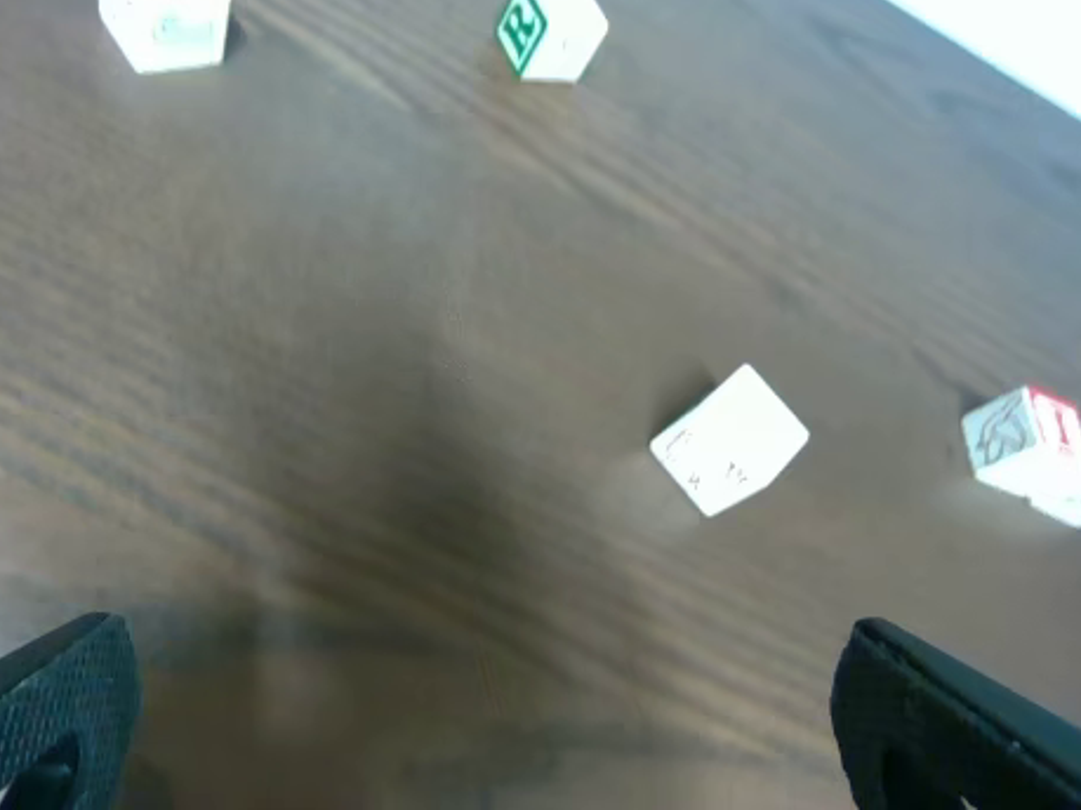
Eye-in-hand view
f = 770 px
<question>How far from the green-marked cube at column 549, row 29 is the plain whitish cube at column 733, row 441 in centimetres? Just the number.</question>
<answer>18</answer>
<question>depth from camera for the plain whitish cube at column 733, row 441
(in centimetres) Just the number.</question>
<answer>23</answer>
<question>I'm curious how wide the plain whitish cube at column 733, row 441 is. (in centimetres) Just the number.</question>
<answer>4</answer>
